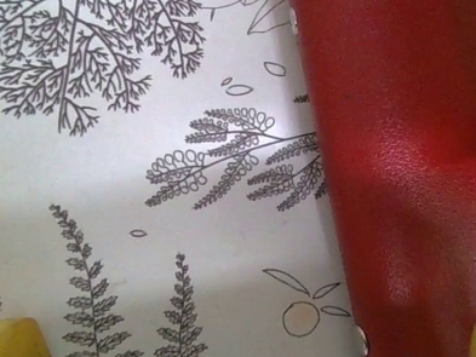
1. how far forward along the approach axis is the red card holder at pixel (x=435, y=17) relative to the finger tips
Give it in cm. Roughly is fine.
Roughly 4 centimetres
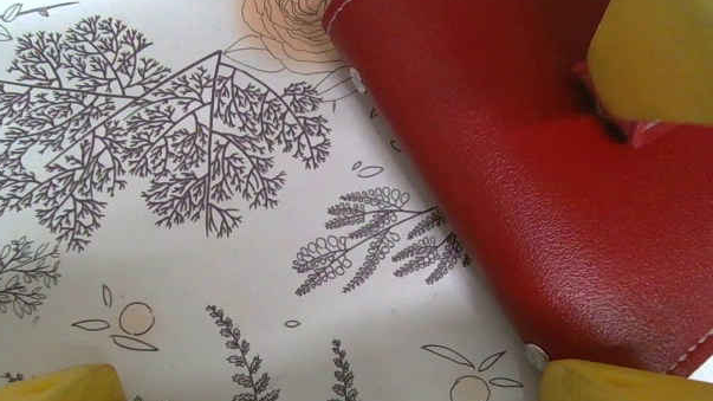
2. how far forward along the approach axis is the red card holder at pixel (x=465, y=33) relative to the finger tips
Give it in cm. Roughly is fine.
Roughly 4 centimetres
